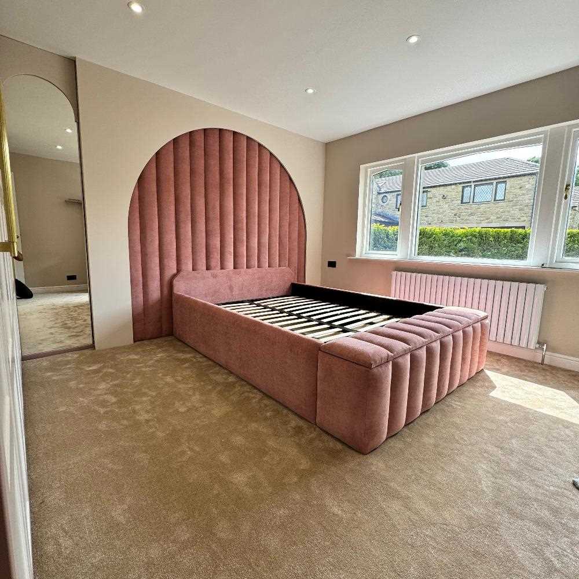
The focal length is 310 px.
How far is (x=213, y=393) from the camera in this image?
225 cm

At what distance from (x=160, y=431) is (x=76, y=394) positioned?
886mm

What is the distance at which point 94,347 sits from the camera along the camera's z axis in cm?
308

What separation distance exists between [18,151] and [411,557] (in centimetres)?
760

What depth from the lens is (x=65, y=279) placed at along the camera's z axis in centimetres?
610

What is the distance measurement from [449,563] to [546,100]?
3.66m

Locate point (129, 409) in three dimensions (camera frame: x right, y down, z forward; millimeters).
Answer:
(-1053, 793, 2023)

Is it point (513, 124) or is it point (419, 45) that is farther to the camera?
point (513, 124)

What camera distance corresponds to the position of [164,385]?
2354mm

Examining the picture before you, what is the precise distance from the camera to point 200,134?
347cm

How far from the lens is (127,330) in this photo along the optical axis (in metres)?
3.23

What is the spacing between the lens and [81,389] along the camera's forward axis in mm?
2285

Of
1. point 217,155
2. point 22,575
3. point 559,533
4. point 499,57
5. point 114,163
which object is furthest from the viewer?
point 217,155

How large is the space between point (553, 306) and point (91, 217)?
4.46m

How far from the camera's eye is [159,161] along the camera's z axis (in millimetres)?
3262

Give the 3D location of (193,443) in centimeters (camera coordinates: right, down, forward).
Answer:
(-54, 85, 170)

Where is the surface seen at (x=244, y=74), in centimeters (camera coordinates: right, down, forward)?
(-42, -201, 287)

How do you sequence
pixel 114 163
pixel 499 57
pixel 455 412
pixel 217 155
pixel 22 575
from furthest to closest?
pixel 217 155 → pixel 114 163 → pixel 499 57 → pixel 455 412 → pixel 22 575

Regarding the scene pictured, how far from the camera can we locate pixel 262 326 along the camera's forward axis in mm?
2168

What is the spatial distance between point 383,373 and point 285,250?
124 inches

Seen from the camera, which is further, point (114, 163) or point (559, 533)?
point (114, 163)

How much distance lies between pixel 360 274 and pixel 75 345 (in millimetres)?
3579

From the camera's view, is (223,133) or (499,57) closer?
(499,57)
